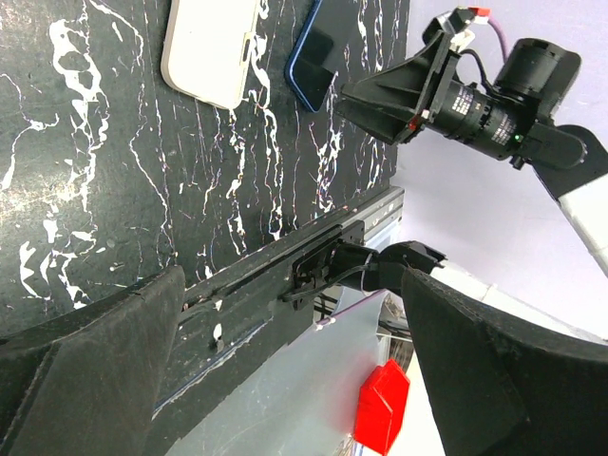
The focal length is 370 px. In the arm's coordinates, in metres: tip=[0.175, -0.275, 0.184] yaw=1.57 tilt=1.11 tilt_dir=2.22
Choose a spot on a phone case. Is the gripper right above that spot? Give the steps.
Phone case: at (210, 32)
Going straight down, the gripper lands at: (71, 217)
Offset right in the picture ≈ 0.118 m
Offset up in the picture ≈ 0.122 m
Picture right, in the arm's axes = (cos(yaw), sin(yaw)) = (cos(1.57), sin(1.57)) = (0.001, 1.000)
Picture up, in the arm's axes = (-sin(yaw), cos(yaw)) = (-1.000, 0.001)
Move = offset right × picture right + offset up × picture up = 0.118 × (0.001, 1.000) + 0.122 × (-1.000, 0.001) = (-0.122, 0.118) m
Goal = tip + move = (0.175, -0.275) + (-0.122, 0.118) = (0.053, -0.157) m
Length of the move = √((-0.122)² + 0.118²) = 0.170 m
Lined up (within 0.02 m)? 0.170 ≥ 0.02, so no
